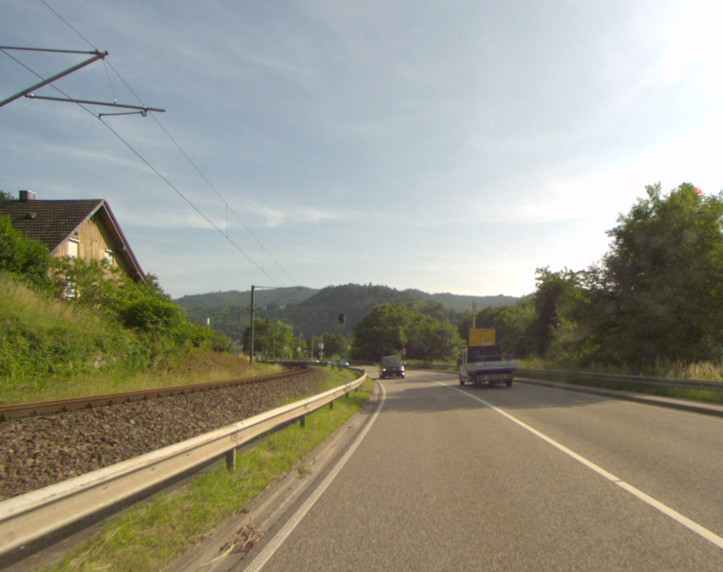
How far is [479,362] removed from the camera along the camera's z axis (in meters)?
25.0

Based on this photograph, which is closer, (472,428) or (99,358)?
(472,428)

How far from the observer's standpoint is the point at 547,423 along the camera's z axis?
1168cm

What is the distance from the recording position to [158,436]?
8646mm

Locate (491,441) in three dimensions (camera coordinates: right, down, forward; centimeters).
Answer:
(267, 314, 954)

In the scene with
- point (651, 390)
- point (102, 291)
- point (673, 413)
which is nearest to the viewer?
point (673, 413)

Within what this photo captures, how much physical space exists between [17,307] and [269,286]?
25.6 m

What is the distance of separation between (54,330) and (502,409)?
17.5 m

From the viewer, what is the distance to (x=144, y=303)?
31.0 m

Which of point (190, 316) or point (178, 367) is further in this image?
point (190, 316)

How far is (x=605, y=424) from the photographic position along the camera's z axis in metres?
10.7

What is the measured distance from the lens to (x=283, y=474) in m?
6.97

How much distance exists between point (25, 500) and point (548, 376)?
88.3 ft

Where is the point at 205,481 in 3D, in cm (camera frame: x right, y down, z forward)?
(-194, 251, 649)

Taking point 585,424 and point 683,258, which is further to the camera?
point 683,258

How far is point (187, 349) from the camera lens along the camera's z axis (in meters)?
33.9

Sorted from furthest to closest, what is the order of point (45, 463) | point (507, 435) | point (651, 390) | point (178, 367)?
point (178, 367)
point (651, 390)
point (507, 435)
point (45, 463)

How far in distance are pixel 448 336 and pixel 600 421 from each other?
60199 millimetres

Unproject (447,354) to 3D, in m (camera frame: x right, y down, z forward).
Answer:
(12.77, 9.81, 70.19)

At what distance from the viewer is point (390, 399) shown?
69.6 feet

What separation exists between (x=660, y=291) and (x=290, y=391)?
15583 mm

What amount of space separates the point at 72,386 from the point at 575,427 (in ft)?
57.6

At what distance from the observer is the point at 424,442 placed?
9803 mm
